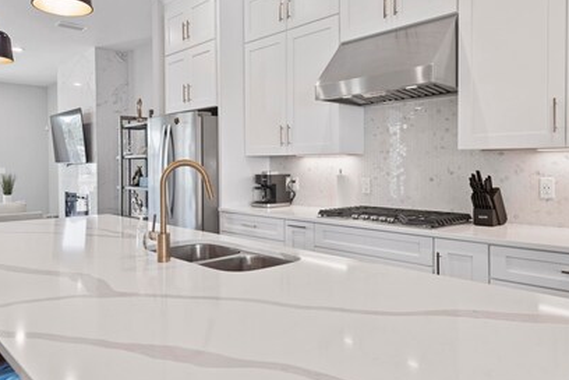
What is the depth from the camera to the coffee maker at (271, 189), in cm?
377.3
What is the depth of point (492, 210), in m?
2.53
